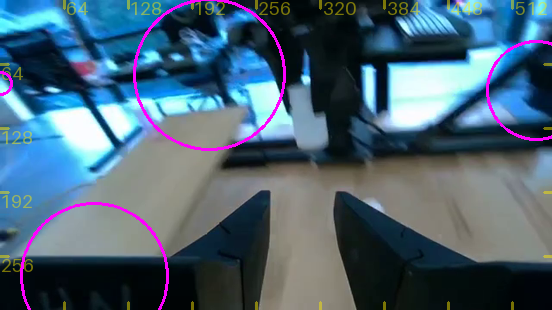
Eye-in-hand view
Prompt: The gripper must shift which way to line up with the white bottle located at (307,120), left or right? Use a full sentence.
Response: To center on the white bottle located at (307,120), the arm must translate right.

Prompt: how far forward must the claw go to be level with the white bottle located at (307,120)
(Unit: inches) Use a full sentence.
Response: Only counting the approach direction, the white bottle located at (307,120) is forward of the fingertip plane by 7.0 inches.

